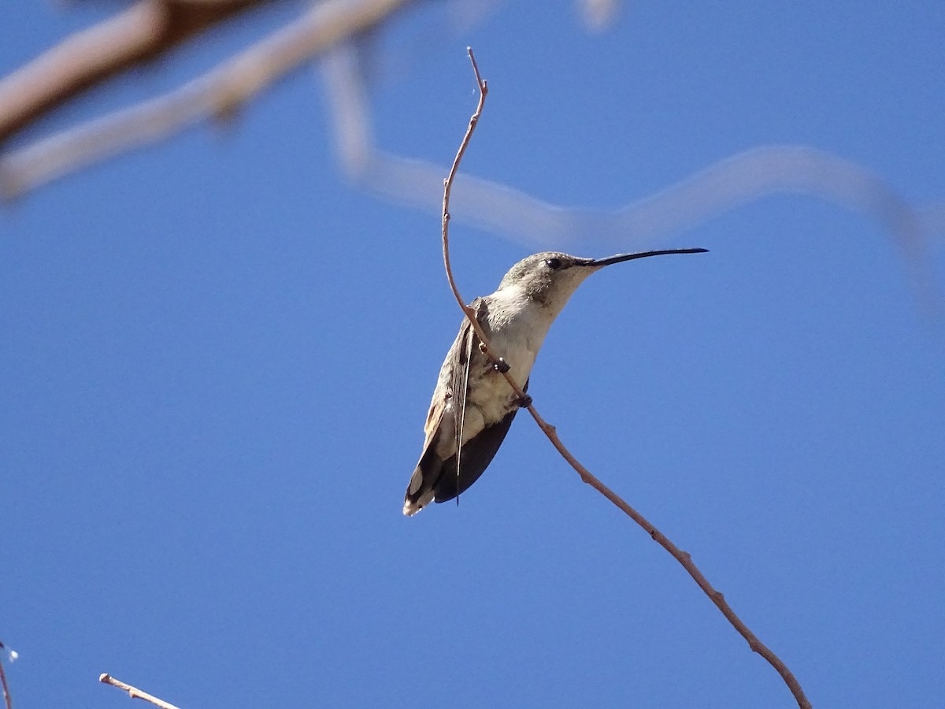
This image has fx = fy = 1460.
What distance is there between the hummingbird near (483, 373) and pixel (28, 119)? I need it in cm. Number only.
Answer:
16.5
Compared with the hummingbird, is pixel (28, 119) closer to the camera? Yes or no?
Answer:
yes
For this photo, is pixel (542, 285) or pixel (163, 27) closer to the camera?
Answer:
pixel (163, 27)
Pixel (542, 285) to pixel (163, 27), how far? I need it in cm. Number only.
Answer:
17.3
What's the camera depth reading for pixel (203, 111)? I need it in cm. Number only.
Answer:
14.9
